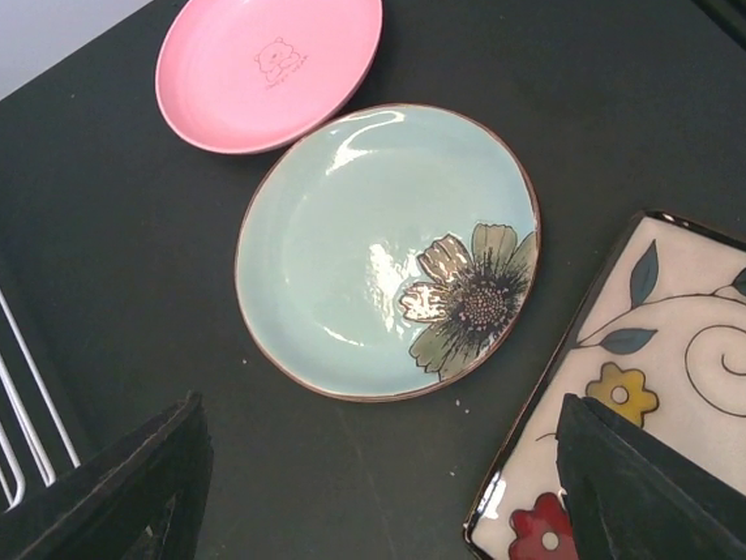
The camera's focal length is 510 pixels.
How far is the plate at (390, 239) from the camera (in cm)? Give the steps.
Actual size ≈ 19.6 cm
Edges: (238, 253), (537, 253)
Apparent size = 537 - 238 = 299 px
Distance from the camera = focal length * actual size / apparent size = 510 * 19.6 / 299 = 33.4 cm
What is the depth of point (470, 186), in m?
0.328
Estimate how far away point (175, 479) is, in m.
0.080
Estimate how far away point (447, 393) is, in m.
0.303
